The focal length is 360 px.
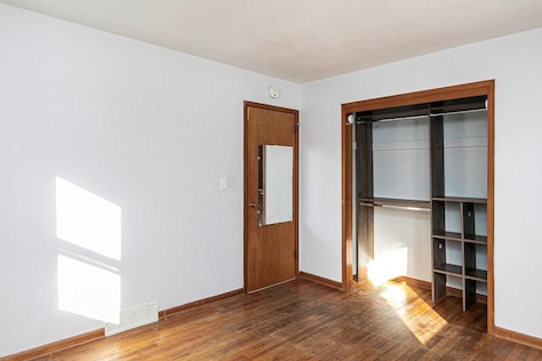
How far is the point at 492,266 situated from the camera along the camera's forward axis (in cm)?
291

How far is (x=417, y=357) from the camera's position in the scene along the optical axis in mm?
2573

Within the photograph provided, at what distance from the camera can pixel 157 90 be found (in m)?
3.38

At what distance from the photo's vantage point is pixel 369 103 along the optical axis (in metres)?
3.84

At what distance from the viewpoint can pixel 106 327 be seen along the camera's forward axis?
10.1 feet

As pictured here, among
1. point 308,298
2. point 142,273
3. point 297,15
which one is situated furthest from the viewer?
point 308,298

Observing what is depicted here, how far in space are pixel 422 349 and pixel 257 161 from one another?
2510 mm

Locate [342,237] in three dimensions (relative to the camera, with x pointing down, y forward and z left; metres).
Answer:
(0.67, 4.16, -0.86)

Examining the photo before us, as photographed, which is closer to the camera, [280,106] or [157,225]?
[157,225]

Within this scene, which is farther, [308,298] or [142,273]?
[308,298]

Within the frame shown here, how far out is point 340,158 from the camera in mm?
4175

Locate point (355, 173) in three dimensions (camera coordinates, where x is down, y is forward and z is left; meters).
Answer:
(-0.09, 4.37, -1.06)

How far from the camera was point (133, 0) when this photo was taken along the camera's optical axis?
2457mm

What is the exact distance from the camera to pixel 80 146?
2.96m

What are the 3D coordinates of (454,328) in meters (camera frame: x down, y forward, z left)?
(1.32, 3.03, -1.64)

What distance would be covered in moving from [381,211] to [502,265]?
6.00 feet

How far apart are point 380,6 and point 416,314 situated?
2768 mm

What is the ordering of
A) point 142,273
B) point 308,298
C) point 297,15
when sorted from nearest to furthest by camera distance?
point 297,15, point 142,273, point 308,298

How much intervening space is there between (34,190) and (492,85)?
3.72 meters

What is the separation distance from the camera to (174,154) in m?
3.51

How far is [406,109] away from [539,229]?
5.97 feet

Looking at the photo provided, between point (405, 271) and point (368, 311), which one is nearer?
point (368, 311)

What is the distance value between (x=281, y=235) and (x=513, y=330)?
2.54 m
